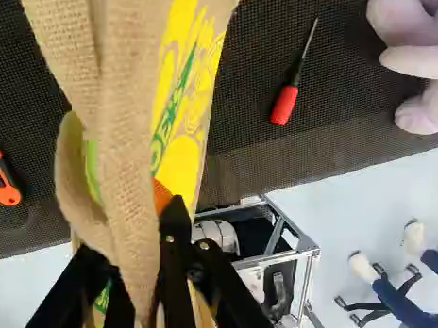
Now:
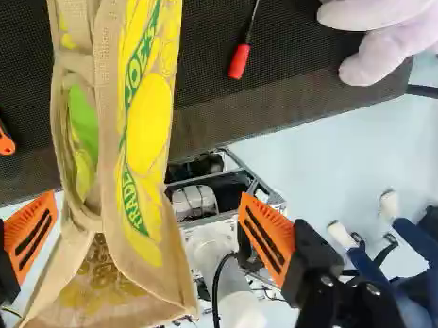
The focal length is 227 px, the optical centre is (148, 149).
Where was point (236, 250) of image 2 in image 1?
[262, 300]
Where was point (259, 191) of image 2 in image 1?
[286, 232]
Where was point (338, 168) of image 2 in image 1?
[361, 197]
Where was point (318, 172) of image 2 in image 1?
[340, 201]
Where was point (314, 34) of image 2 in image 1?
[371, 75]
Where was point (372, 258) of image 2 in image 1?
[396, 288]
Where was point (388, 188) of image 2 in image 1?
[412, 218]
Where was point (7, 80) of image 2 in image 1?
[14, 124]
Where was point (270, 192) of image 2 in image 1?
[299, 235]
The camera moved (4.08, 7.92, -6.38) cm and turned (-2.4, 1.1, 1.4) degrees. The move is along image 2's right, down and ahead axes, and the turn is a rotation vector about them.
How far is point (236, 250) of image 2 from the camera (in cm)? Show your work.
Same point in image 1: (262, 300)
Lens distortion: small
Corrected for the turn = (262, 300) rotated by (2.4, -1.1, -1.4) degrees = (257, 283)
Parallax in y = 283 - 250 = 33 px
Pixels from centre = 283 - 149 = 134 px
Depth = (focal length × move down - pixels from centre × move ahead) / parallax = (227 × 7.92 - 134 × (-6.38)) / 33 = (1797.84 - (-854.92)) / 33 = 2652.76 / 33 = 80.4 cm
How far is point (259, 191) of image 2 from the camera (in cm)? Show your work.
Same point in image 1: (286, 232)
Lens distortion: small
Corrected for the turn = (286, 232) rotated by (2.4, -1.1, -1.4) degrees = (280, 217)
Parallax in y = 217 - 191 = 26 px
Pixels from centre = 217 - 149 = 68 px
Depth = (focal length × move down - pixels from centre × move ahead) / parallax = (227 × 7.92 - 68 × (-6.38)) / 26 = (1797.84 - (-433.84)) / 26 = 2231.68 / 26 = 85.8 cm
